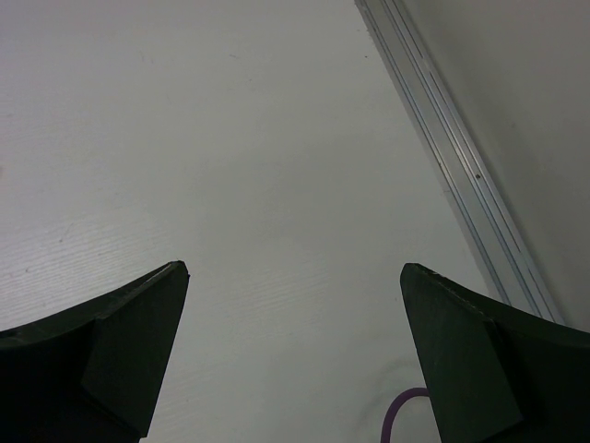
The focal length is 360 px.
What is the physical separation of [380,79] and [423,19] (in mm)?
150

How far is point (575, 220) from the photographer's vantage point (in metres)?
0.41

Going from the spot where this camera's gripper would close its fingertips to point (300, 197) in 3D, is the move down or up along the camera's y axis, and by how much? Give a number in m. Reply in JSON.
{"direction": "up", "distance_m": 0.043}

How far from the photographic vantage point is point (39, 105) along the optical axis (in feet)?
1.17

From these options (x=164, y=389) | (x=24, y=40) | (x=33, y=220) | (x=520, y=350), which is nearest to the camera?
(x=520, y=350)

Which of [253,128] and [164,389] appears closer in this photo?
[164,389]

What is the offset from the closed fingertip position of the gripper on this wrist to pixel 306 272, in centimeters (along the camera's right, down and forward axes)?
(1.4, 3.0, 20.1)

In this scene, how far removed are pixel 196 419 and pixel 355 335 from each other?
0.15m

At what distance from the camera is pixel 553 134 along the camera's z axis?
0.40m

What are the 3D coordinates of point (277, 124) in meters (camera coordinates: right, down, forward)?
(-0.015, -0.104, 0.394)

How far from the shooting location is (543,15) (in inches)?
14.60

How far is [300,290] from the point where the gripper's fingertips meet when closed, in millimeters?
200

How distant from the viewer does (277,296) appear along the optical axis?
0.34 meters

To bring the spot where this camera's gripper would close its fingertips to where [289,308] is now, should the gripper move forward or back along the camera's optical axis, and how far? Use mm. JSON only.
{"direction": "forward", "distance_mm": 188}

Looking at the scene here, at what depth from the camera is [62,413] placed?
73mm

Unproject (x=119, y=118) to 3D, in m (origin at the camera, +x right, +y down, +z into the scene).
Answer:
(-0.175, -0.103, 0.367)

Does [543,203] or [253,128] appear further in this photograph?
[543,203]

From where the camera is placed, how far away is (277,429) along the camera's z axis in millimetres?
305

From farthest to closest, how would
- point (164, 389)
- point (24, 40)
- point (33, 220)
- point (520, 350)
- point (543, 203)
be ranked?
point (543, 203) > point (24, 40) > point (33, 220) > point (164, 389) > point (520, 350)

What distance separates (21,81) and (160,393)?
1.095 ft

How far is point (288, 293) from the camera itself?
34.1cm

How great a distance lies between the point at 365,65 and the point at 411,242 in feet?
0.73

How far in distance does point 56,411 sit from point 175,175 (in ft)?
1.00

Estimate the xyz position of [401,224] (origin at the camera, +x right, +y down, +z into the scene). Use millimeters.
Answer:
(115, 5, 380)

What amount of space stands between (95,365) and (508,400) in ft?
0.30

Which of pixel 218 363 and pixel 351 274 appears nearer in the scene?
pixel 218 363

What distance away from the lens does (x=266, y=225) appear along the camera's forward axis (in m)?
0.36
